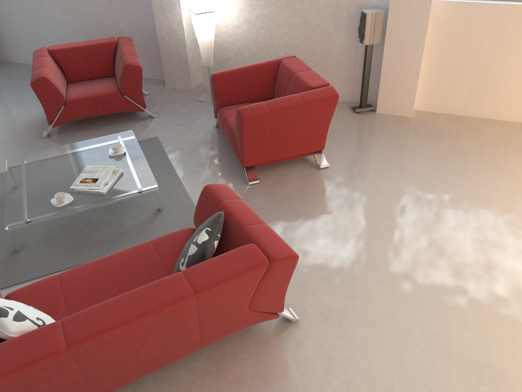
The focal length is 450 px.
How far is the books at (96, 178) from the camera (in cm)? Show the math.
Endpoints: (69, 189), (122, 170)
Real size ~ 47.0 cm
Apparent size = sqrt((122 - 69)**2 + (189 - 170)**2) = 56 px
Distance from the camera = focal length * real size / apparent size = 450 * 47.0 / 56 = 377.7 cm
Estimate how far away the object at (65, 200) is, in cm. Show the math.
Endpoints: (50, 199), (73, 199)
Real size ~ 17.7 cm
Apparent size = 73 - 50 = 23 px
Distance from the camera = focal length * real size / apparent size = 450 * 17.7 / 23 = 346.3 cm
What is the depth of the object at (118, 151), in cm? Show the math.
Endpoints: (108, 150), (125, 150)
Real size ~ 15.7 cm
Apparent size = 125 - 108 = 17 px
Distance from the camera = focal length * real size / apparent size = 450 * 15.7 / 17 = 415.6 cm
